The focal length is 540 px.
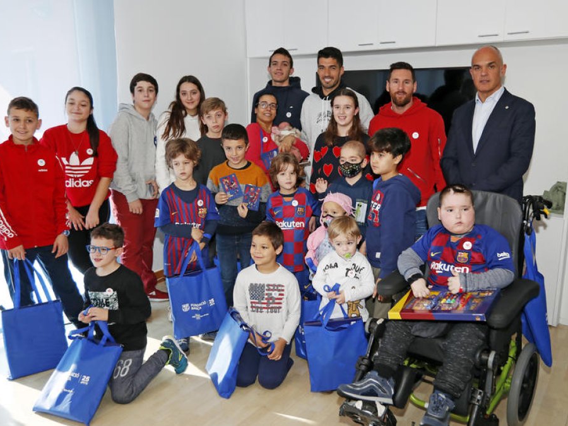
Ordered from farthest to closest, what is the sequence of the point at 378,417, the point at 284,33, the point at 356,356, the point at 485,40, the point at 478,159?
the point at 284,33
the point at 485,40
the point at 478,159
the point at 356,356
the point at 378,417

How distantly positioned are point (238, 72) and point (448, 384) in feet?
11.9

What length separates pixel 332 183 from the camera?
9.78 ft

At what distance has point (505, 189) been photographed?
122 inches

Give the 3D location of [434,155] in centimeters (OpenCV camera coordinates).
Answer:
(92, -35, 329)

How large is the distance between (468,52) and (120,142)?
2574 mm

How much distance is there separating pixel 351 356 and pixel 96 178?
6.17ft

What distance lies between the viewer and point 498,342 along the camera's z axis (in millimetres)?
2102

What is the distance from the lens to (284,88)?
384 cm

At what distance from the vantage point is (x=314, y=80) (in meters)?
4.81

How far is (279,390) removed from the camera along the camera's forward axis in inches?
109

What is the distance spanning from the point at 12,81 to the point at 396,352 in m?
2.82

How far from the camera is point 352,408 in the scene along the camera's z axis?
6.90 feet

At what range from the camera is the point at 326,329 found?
101 inches

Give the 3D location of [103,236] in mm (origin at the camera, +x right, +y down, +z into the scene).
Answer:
(-907, 117, 2687)

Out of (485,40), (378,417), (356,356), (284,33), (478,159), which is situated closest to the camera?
(378,417)

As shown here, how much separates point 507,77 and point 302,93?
4.84 feet

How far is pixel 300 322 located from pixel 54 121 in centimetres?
212

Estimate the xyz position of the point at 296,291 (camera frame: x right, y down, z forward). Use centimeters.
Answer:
(7, 41, 279)

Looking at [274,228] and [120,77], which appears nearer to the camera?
[274,228]

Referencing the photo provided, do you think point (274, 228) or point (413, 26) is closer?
point (274, 228)

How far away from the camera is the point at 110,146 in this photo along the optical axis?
336cm

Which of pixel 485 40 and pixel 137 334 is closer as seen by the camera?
pixel 137 334
